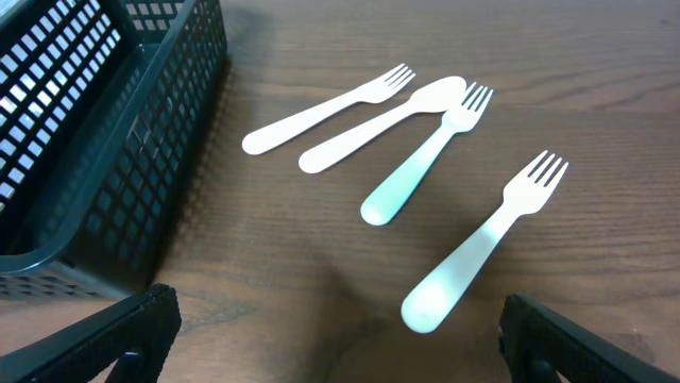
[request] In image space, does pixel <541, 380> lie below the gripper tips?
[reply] yes
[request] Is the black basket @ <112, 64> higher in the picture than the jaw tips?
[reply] yes
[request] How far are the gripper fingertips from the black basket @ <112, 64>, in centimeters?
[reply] 34.7 centimeters
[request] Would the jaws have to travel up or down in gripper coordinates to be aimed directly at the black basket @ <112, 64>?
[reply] up
